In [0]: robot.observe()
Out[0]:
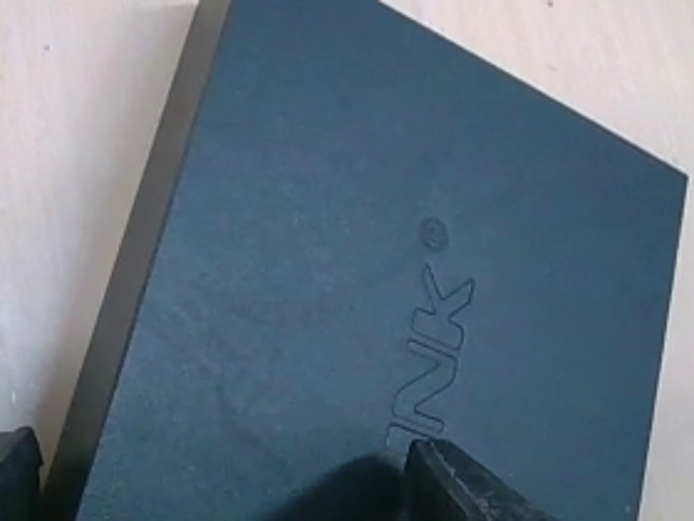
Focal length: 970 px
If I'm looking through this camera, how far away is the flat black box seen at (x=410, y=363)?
Maybe 15.2 cm.
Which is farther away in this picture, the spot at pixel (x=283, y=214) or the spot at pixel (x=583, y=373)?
The spot at pixel (x=583, y=373), I'd say.
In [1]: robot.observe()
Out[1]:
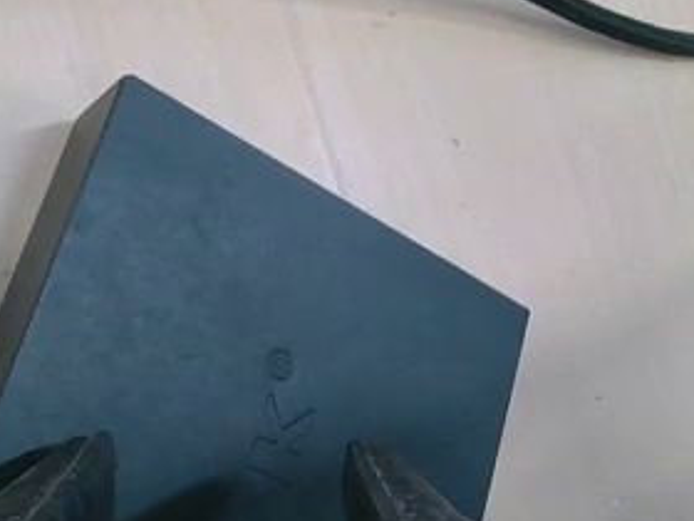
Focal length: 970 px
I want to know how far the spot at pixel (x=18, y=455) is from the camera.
13.7 cm or so.
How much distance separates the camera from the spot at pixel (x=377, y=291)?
The spot at pixel (x=377, y=291) sits about 18.4 cm away.
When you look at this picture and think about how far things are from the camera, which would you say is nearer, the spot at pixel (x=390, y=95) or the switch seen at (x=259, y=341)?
The switch seen at (x=259, y=341) is in front.
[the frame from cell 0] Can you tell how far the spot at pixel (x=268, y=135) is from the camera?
I'd estimate 14.8 cm.
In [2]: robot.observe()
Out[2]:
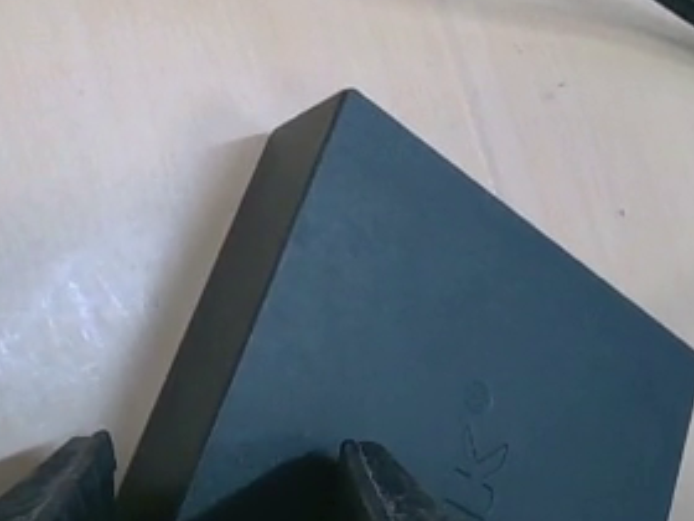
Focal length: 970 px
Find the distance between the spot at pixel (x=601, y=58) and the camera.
I'd say 24.2 cm.
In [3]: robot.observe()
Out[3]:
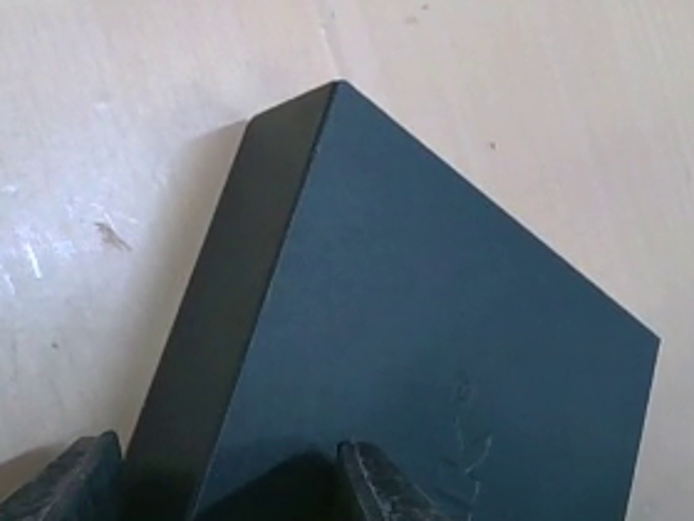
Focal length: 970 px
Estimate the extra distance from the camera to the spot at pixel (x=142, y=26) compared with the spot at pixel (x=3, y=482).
Just about 2.8 cm.
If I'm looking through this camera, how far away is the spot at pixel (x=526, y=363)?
17.4 cm from the camera.
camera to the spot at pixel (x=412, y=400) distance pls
It's about 15.5 cm away.
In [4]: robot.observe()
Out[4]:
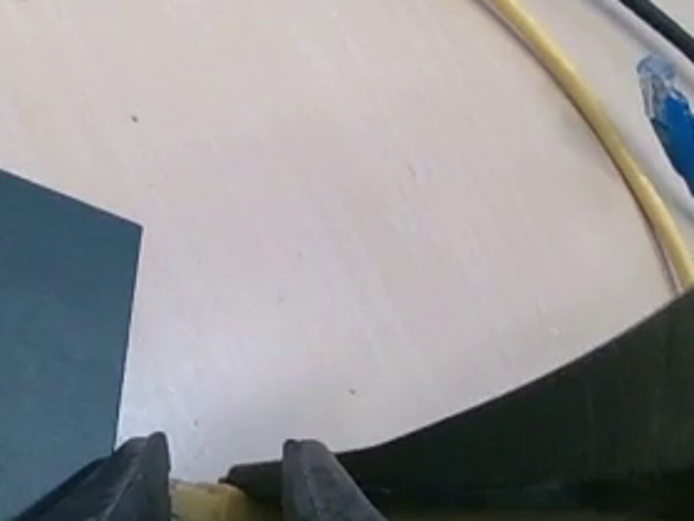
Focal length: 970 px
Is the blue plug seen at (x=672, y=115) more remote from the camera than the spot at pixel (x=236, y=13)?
Yes.
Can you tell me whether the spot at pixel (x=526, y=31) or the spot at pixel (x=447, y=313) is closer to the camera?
The spot at pixel (x=447, y=313), it seems.
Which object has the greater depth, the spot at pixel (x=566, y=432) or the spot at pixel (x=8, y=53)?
It's the spot at pixel (x=8, y=53).
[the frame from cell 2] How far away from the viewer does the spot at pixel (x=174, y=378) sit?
I'd say 15.5 cm.
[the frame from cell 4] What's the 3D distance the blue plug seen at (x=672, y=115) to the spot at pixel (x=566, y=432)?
Roughly 21.1 cm in a straight line.
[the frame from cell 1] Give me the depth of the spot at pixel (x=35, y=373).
Looks like 14.2 cm.
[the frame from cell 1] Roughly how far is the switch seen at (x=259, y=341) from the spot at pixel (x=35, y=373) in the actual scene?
That's roughly 4.0 cm.
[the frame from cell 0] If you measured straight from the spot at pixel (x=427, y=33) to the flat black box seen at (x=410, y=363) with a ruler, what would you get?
I get 5.6 cm.
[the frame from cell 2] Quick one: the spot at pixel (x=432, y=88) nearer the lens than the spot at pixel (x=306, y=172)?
No.
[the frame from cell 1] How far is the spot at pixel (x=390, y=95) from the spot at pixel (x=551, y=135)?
roughly 5.2 cm
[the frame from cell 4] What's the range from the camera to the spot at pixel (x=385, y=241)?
I'd estimate 22.3 cm.
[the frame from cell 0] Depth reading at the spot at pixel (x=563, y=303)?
I'd estimate 17.0 cm.
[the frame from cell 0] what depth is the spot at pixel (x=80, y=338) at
The spot at pixel (x=80, y=338) sits about 15.2 cm away.
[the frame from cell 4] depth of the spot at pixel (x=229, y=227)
It's 19.4 cm away.
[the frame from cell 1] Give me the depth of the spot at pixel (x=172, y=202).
Roughly 16.1 cm.
